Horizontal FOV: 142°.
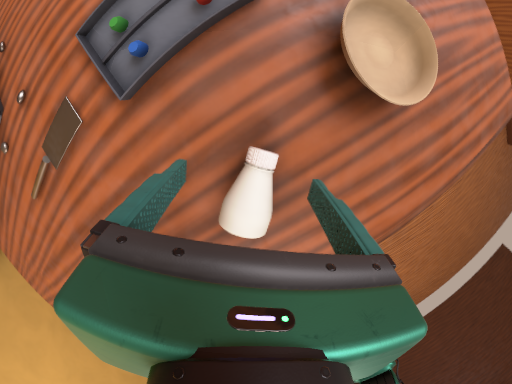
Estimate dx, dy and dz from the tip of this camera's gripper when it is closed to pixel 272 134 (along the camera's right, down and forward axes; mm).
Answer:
(25, -51, 13)

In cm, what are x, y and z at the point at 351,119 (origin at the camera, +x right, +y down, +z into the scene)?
(11.1, -8.4, 21.3)

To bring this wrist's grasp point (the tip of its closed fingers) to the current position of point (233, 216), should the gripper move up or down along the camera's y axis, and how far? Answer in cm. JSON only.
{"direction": "down", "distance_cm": 3.7}

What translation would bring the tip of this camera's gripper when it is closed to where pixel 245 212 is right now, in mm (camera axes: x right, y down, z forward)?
(-3, 32, -8)

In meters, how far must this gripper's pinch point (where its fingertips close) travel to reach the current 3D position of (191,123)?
0.090

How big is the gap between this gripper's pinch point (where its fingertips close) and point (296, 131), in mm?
76

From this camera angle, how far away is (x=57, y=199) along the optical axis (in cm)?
24.6

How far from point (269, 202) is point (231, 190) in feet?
0.135

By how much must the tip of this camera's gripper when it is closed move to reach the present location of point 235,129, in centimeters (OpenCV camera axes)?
(-1.5, -5.5, 1.0)

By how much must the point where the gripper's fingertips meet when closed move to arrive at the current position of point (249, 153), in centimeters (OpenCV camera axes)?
(0.0, -2.6, -0.2)

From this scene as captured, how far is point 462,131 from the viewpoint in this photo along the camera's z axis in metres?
0.212

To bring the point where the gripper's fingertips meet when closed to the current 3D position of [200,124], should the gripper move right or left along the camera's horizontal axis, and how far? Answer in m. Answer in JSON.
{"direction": "left", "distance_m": 0.054}

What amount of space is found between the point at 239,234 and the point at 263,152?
0.278 ft

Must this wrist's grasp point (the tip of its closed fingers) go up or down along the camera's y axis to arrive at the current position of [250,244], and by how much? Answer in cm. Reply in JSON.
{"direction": "down", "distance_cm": 8.6}

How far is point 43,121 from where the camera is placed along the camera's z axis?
18.8 centimetres

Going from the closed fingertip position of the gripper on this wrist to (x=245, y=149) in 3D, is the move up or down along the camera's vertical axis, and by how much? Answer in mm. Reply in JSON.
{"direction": "up", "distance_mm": 35}

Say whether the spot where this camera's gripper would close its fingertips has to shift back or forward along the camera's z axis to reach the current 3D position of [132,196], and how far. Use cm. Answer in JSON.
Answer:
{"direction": "back", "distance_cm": 9.3}

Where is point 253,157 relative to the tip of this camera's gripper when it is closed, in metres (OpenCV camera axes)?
(0.005, -0.021, -0.007)

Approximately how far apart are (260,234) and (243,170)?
69 millimetres

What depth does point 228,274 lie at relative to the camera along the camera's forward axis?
0.064 meters
